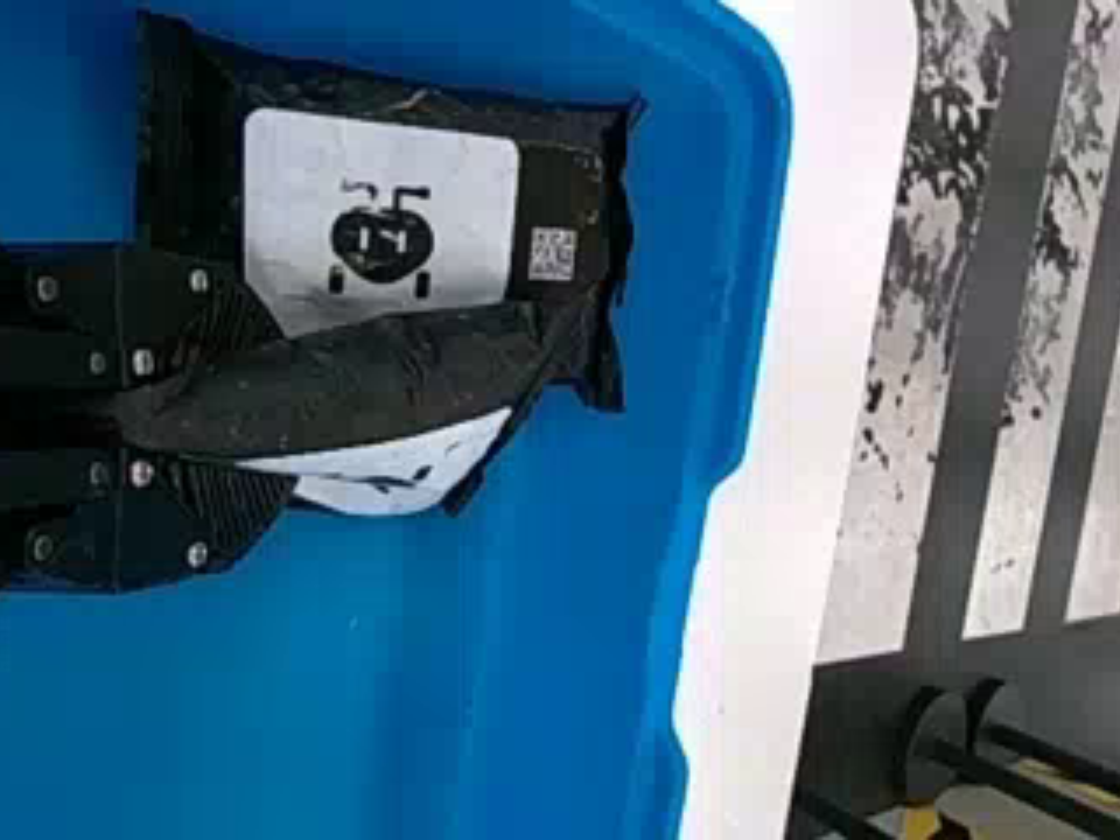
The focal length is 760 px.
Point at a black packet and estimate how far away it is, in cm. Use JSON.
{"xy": [222, 89], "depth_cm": 17.5}
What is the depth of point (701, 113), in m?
0.209
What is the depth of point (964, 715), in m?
2.147
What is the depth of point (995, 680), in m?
2.320
